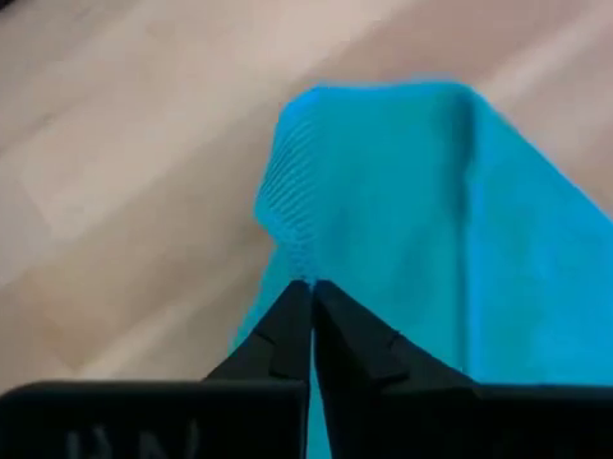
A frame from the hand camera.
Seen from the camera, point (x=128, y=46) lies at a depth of 17.0 centimetres.
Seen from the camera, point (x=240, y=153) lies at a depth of 17.4 centimetres.
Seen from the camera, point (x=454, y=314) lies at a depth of 17.2 centimetres.
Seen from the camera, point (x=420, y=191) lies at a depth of 17.1 centimetres.
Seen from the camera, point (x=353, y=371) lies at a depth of 7.0 centimetres.
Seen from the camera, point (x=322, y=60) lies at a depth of 17.8 centimetres.
